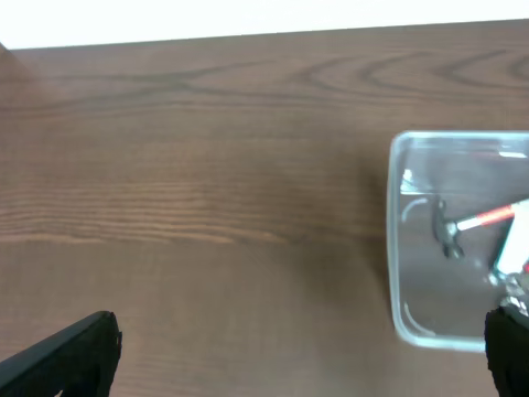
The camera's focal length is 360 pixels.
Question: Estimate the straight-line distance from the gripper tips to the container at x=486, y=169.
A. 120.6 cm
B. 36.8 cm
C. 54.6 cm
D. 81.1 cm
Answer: B. 36.8 cm

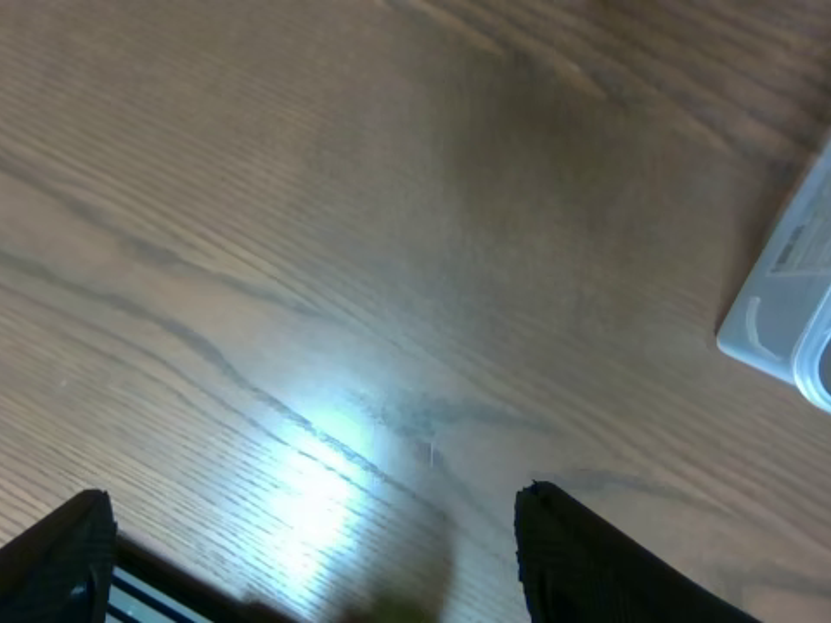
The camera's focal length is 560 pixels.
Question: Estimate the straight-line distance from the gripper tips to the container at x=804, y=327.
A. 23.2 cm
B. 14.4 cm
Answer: A. 23.2 cm

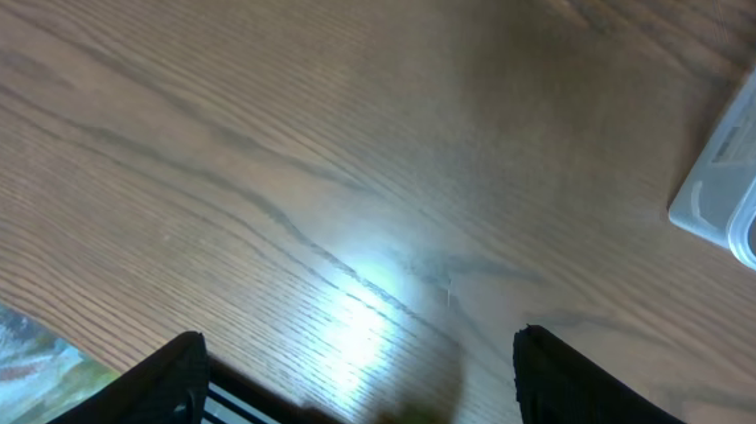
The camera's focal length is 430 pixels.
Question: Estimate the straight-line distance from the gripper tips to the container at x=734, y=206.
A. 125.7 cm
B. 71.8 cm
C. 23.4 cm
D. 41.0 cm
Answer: C. 23.4 cm

